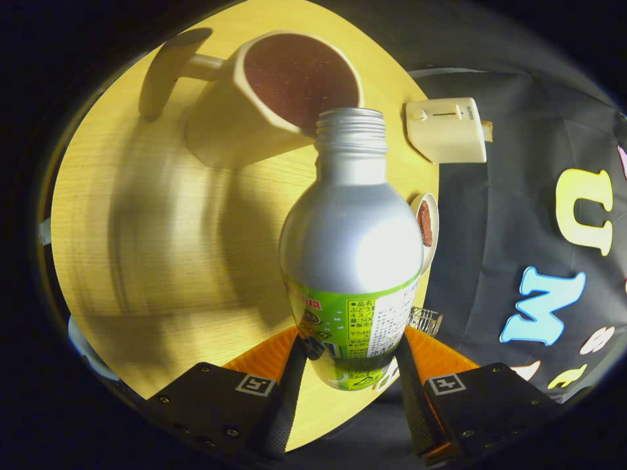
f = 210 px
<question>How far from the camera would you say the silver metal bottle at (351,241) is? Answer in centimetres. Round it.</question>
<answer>7 centimetres</answer>
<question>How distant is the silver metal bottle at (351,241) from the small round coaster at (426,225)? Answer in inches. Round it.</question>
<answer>18 inches</answer>
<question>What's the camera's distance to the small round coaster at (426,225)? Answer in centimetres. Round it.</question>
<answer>44 centimetres</answer>
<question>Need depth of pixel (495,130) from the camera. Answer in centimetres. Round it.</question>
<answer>47 centimetres</answer>
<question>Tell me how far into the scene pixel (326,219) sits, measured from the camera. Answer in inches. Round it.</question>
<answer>3 inches</answer>
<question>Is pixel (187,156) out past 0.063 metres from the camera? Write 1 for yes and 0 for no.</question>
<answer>1</answer>
